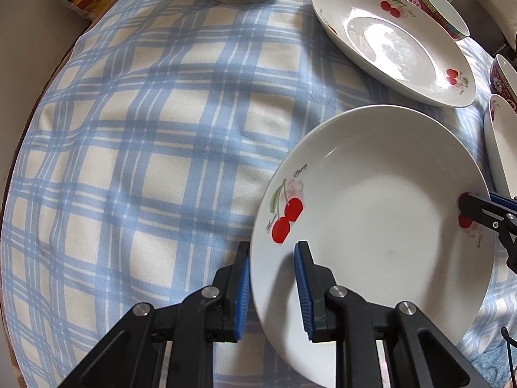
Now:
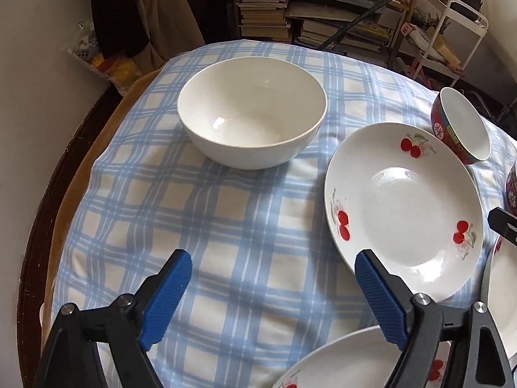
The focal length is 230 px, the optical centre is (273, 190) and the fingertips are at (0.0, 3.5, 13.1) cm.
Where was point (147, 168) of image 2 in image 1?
[134, 20]
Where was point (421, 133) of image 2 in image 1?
out of view
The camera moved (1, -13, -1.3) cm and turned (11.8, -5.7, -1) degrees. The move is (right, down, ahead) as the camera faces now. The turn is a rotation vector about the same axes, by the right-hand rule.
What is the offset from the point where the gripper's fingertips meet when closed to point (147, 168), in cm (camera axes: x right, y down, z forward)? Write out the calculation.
Match in image 1: (134, 20)
Lens distortion: too large to triangulate
Estimated depth ~ 23.0 cm
Right of the camera ~ -14.3 cm
Down from the camera ~ -2.4 cm
From the fingertips = (right, down, depth) - fingertips = (-14.3, -2.4, 23.0) - (0.0, 3.5, 13.1) = (-14.3, -5.9, 9.9) cm
Would the fingertips close on that exact spot? no
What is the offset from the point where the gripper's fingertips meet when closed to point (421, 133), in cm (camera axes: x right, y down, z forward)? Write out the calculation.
Match in image 1: out of view, so can't triangulate
Estimated depth ~ 21.6 cm
Right of the camera ~ 16.7 cm
Down from the camera ~ -6.4 cm
From the fingertips = (right, down, depth) - fingertips = (16.7, -6.4, 21.6) - (0.0, 3.5, 13.1) = (16.7, -9.9, 8.5) cm
Would the fingertips close on that exact spot? no
